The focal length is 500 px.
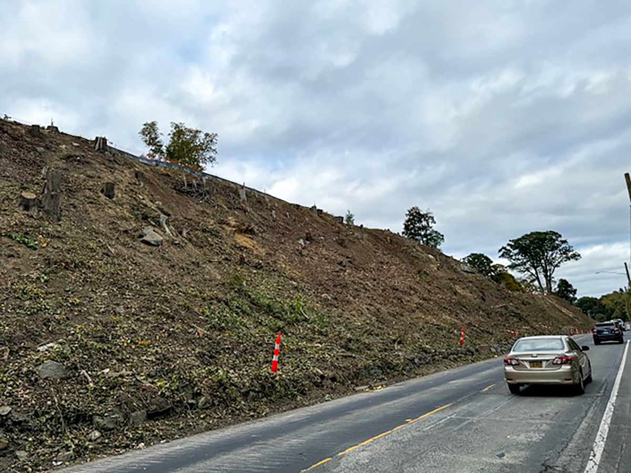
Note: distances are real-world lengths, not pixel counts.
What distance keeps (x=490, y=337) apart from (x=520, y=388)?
1831 cm

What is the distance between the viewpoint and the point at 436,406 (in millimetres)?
11000

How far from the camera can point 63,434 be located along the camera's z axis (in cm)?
777

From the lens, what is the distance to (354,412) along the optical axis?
10758 mm

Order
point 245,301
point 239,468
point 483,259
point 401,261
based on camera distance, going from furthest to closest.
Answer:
point 483,259 → point 401,261 → point 245,301 → point 239,468

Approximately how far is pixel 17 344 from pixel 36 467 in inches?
136

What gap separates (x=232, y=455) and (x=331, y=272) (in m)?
19.3

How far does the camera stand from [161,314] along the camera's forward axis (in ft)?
43.3

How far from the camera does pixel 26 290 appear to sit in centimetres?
1166

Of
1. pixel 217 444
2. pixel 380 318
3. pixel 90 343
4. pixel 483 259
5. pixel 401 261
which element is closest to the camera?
pixel 217 444

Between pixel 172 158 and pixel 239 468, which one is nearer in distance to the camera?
pixel 239 468

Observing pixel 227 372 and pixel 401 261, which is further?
pixel 401 261

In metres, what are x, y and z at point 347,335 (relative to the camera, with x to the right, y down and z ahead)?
(1.19, 3.69, 18.75)

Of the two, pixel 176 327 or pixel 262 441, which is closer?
pixel 262 441

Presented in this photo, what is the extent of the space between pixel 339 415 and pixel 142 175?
1746cm

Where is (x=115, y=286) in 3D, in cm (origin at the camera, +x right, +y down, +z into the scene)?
(-547, 136, 1371)

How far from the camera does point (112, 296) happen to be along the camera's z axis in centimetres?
1309

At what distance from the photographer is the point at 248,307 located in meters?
16.8

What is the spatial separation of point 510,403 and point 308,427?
4.76 m

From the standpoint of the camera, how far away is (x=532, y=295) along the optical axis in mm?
62094

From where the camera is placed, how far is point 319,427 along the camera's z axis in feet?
30.1

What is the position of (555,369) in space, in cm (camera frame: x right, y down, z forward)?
(552, 305, 1153)

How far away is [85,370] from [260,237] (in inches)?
652
